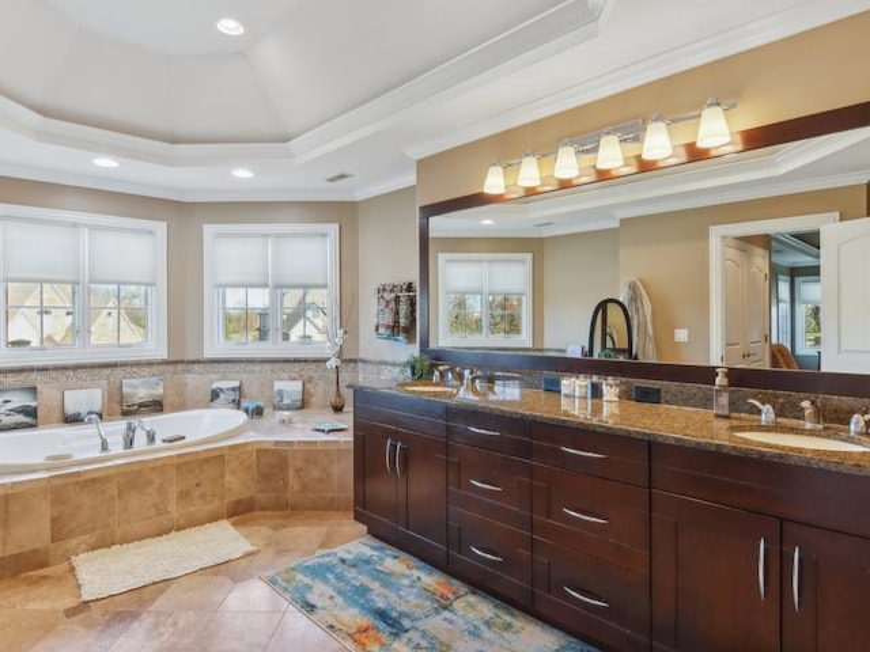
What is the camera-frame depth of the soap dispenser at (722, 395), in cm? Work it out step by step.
Edges: (720, 367), (721, 417)
Real span across the view ≈ 20.9 cm
Span in the image = √((721 − 720)² + (417 − 367)²) = 50 px
Focal length ≈ 500 px
Depth = focal length × real span ÷ span in the image = 500 × 20.9 ÷ 50 = 209.0 cm
